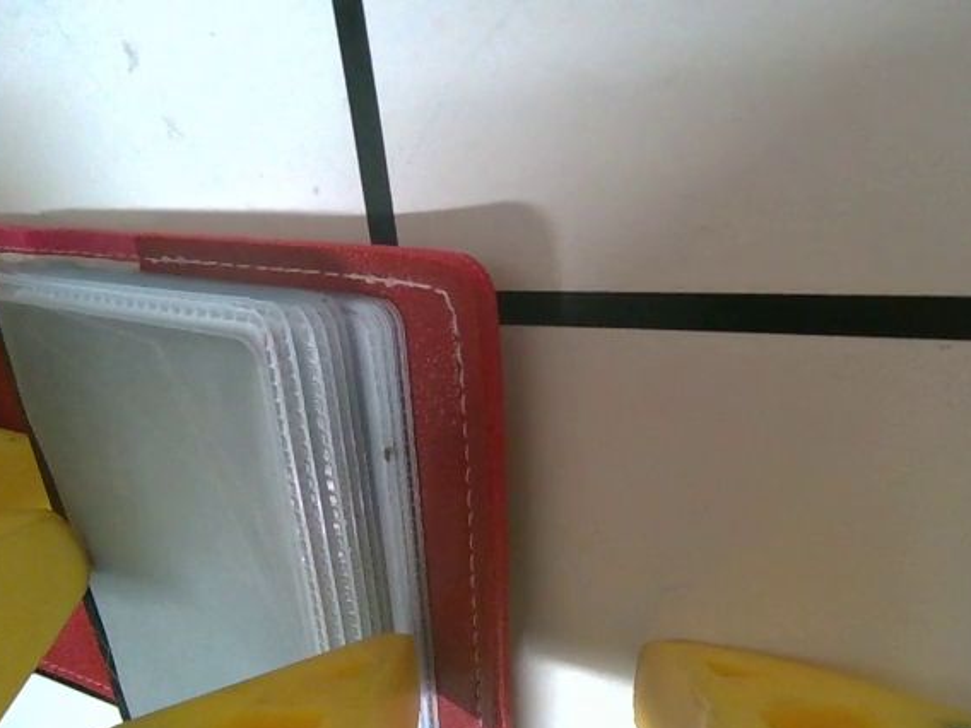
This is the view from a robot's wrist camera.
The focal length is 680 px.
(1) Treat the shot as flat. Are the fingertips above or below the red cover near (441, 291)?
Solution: below
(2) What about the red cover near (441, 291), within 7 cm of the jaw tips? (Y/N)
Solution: Y
